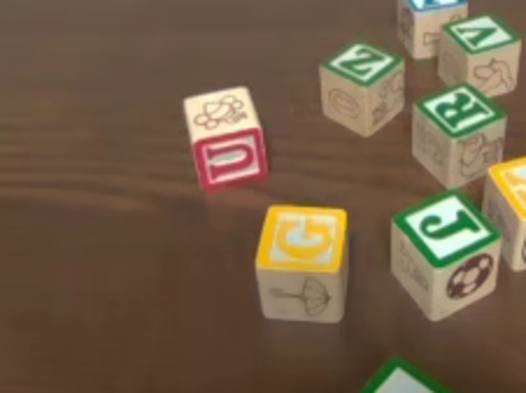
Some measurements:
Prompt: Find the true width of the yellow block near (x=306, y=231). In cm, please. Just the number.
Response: 3

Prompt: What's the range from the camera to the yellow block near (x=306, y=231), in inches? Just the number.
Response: 11

